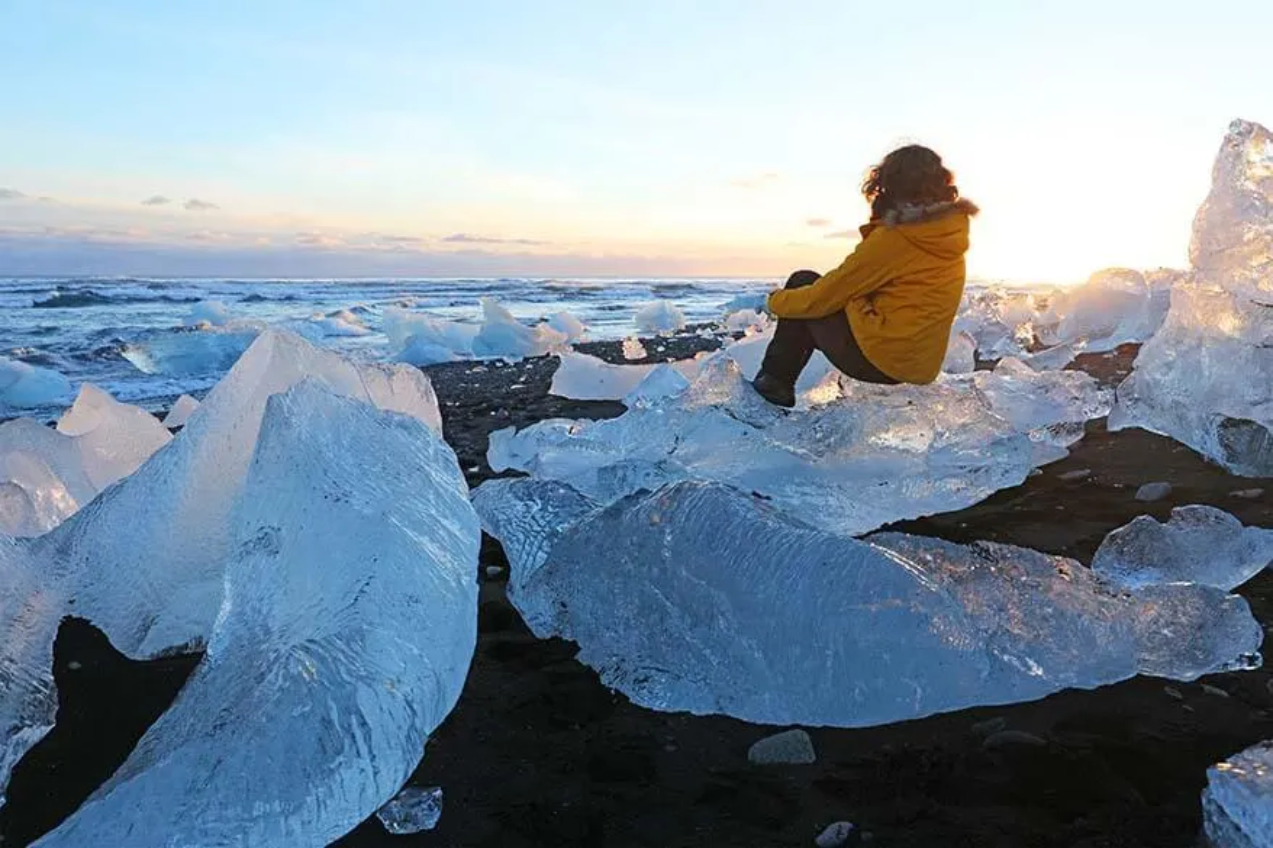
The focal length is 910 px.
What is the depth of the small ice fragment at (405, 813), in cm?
140.5
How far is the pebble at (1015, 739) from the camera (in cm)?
154.8
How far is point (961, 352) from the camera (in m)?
5.79
